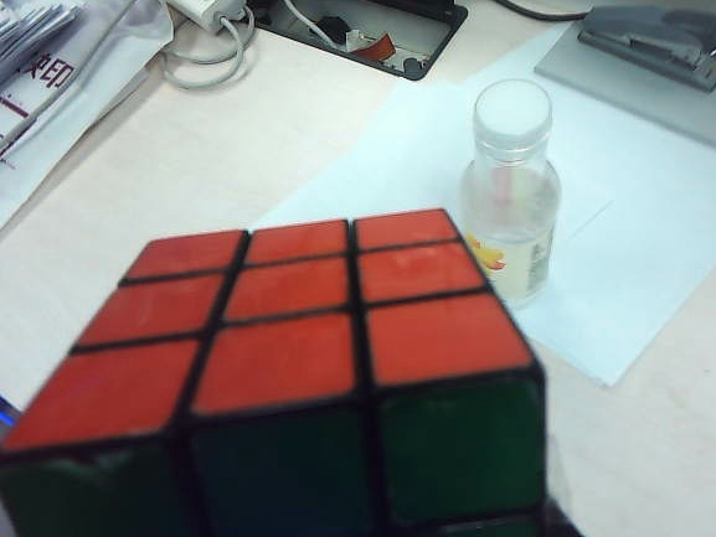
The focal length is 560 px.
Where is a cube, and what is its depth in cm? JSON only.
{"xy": [300, 326], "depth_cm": 7.8}
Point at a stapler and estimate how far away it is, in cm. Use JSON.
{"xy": [658, 30], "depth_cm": 50.6}
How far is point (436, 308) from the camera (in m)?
0.079
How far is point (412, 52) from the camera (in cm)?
60.7
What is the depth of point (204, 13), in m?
0.623
